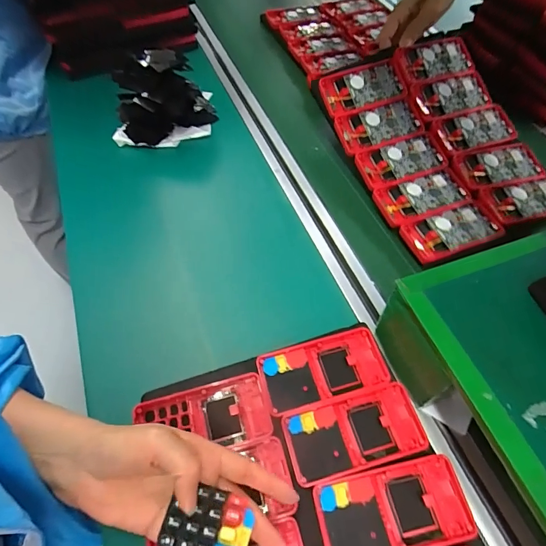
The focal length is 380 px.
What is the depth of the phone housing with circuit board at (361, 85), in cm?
56.0
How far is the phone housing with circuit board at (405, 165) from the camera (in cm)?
53.7
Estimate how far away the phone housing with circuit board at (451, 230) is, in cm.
48.6
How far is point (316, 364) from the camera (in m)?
0.37
